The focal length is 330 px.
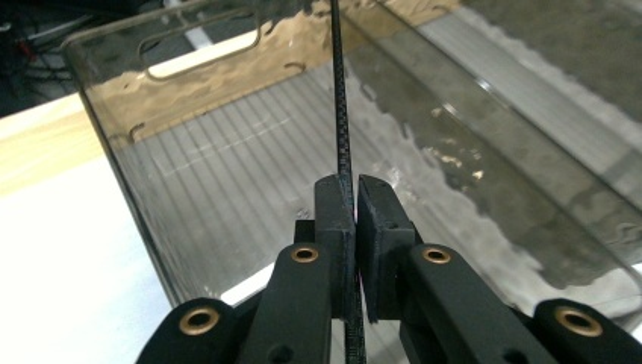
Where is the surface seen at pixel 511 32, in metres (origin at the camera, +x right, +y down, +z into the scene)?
(0.183, -0.144, 0.314)

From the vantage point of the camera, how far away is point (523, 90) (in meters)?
0.289

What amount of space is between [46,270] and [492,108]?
27.7cm

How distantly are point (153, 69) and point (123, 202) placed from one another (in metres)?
0.095

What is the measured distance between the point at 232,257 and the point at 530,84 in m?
0.291

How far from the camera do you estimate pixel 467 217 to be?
0.221m

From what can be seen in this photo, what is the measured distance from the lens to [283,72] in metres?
0.282

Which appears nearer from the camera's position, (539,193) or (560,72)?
(539,193)

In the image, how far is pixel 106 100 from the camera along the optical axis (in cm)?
22.5

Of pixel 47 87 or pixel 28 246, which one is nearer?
pixel 28 246

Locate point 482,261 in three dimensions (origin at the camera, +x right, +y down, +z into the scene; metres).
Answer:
(0.103, 0.051, 0.208)

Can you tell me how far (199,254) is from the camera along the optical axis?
0.671 ft

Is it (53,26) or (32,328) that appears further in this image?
(53,26)

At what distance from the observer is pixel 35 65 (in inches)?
46.14

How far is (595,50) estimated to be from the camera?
0.262 m

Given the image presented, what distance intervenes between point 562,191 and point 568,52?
0.596ft

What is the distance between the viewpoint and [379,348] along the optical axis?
18.1 cm
